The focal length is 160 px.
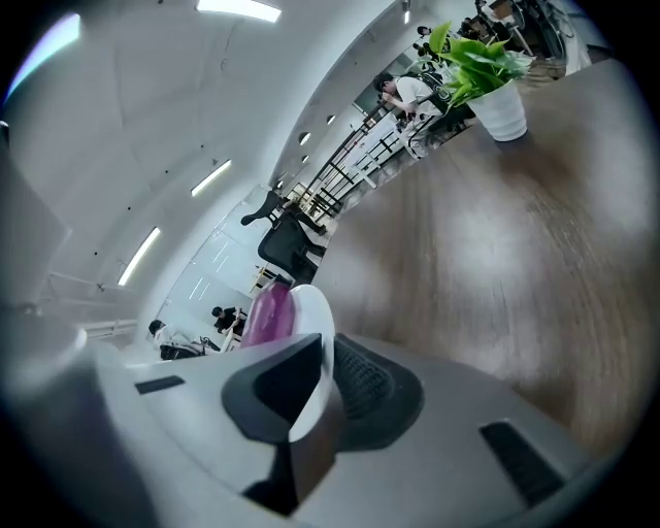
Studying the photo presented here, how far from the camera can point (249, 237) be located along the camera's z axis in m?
4.125

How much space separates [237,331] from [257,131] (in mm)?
4890

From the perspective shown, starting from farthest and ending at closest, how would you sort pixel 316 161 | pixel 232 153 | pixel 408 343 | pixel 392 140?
pixel 316 161
pixel 232 153
pixel 392 140
pixel 408 343

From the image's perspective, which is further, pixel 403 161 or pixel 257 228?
pixel 257 228

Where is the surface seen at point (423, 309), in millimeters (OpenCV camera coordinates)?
(114, 59, 166)

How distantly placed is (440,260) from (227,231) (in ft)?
15.653

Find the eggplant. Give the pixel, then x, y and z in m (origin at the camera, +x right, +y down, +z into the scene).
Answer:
(271,314), at (-0.050, 0.047, 0.130)

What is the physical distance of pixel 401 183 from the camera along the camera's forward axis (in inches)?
15.24

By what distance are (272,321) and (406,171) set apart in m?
0.505

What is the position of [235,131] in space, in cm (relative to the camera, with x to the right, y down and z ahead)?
(-250.9, -349.2, 310.5)

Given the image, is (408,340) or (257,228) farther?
(257,228)

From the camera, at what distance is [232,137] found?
3194mm

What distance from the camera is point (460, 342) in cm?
11.1

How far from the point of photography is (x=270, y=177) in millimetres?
4586

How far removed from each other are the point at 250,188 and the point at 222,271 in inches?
106.24

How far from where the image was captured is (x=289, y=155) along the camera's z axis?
4.784 metres

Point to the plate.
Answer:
(316, 320)

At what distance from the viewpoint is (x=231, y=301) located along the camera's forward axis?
11.665 ft

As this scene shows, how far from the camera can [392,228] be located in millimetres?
313
